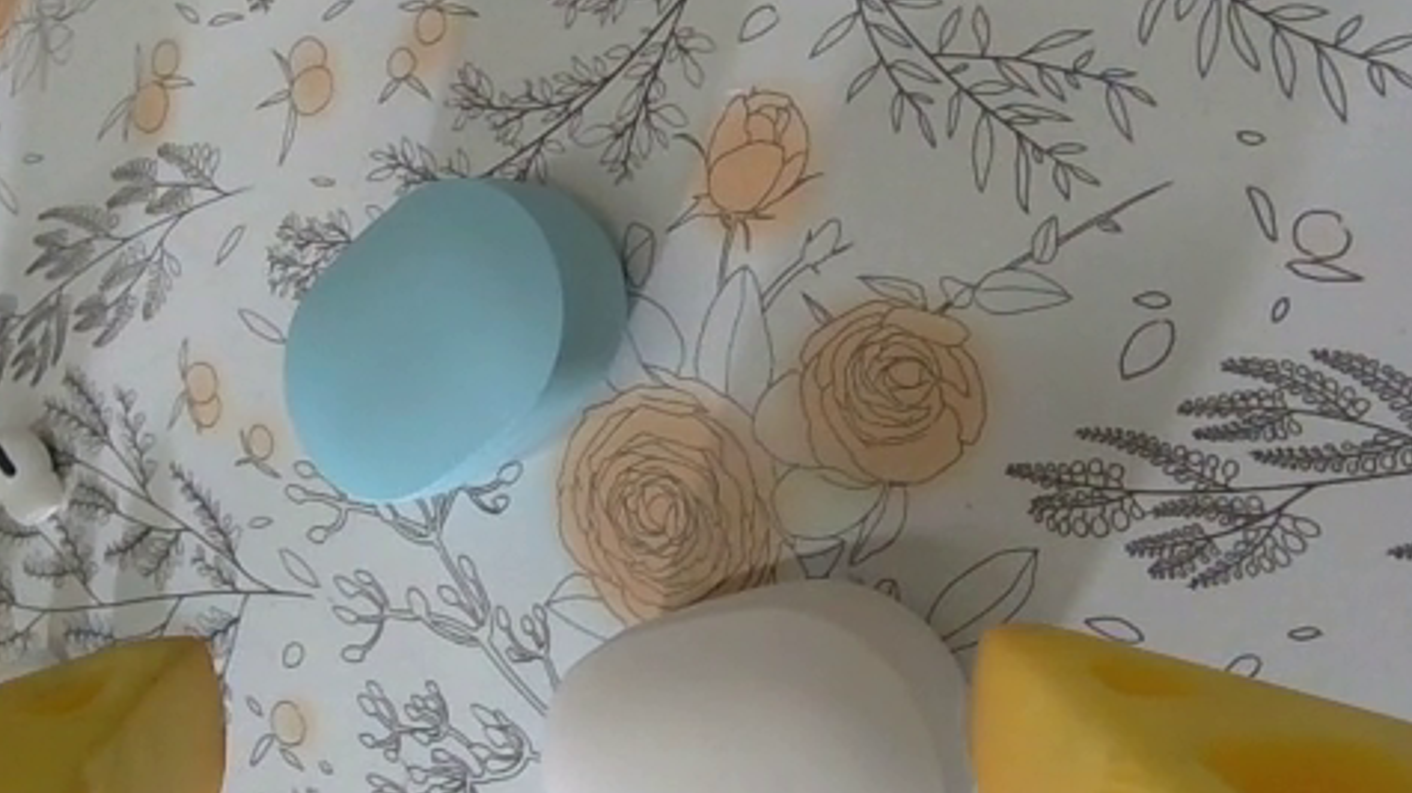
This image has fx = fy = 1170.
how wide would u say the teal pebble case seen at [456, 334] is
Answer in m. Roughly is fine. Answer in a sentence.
To fit around the teal pebble case seen at [456, 334], the fingers should spread 0.04 m.
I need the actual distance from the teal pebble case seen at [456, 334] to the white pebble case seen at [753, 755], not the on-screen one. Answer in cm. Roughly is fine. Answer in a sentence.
The Euclidean distance from the teal pebble case seen at [456, 334] to the white pebble case seen at [753, 755] measures 7 cm.
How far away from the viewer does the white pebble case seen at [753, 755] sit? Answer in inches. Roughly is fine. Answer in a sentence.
Relative to the camera, the white pebble case seen at [753, 755] sits at a depth of 6 in.
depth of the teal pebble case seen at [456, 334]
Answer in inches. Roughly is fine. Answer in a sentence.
The teal pebble case seen at [456, 334] sits 7 in from the camera.
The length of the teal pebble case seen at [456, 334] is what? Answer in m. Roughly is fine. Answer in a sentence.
The actual length of the teal pebble case seen at [456, 334] is close to 0.06 m.
